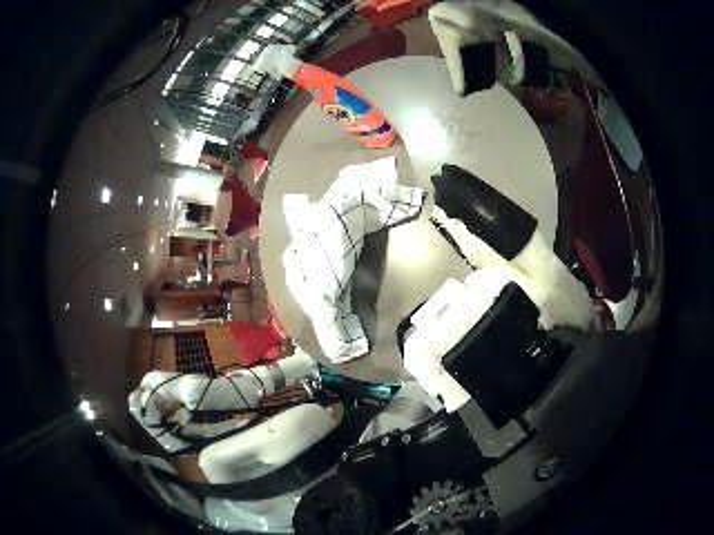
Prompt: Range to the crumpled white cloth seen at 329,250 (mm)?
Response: 260

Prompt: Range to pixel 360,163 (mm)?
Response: 347

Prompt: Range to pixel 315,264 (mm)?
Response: 271

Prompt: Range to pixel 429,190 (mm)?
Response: 252

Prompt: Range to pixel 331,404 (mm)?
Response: 513

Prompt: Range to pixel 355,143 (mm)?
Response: 356

